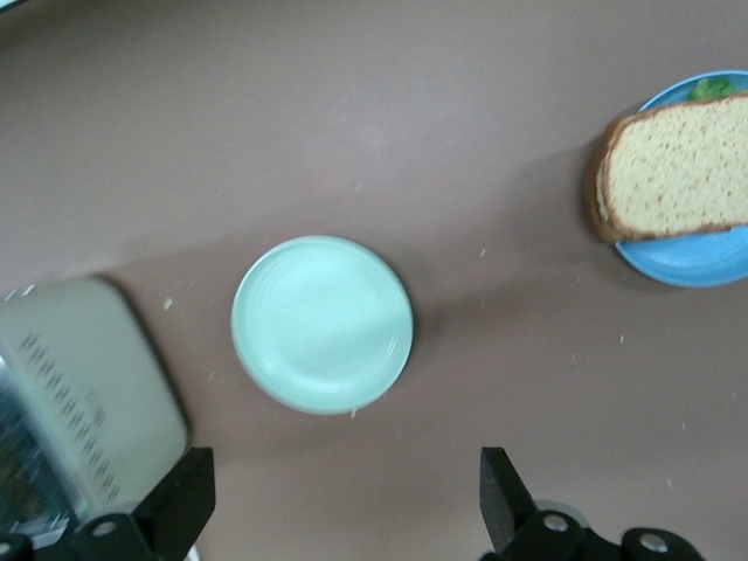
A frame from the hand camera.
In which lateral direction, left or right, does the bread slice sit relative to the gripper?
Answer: From what I can see, right.
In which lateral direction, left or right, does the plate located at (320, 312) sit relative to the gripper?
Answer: From what I can see, left.
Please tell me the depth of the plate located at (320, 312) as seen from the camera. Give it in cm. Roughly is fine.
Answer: Roughly 51 centimeters from the viewpoint.
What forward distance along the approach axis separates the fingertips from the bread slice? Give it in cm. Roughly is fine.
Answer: Something like 24 centimeters.
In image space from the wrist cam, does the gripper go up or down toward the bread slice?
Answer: Up in the wrist-cam view.
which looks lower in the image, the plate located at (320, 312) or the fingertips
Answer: In the image, the fingertips appear lower than the plate located at (320, 312).
